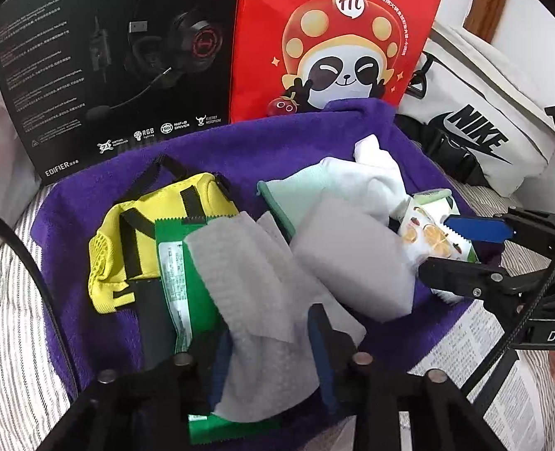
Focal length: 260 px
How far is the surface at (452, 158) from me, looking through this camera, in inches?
Estimated at 10.8 inches.
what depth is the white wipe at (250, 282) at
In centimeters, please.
10.6 centimeters.
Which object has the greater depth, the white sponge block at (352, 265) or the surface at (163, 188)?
The surface at (163, 188), by depth.
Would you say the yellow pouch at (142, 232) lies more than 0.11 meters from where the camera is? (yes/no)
yes
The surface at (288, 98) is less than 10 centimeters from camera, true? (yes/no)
no
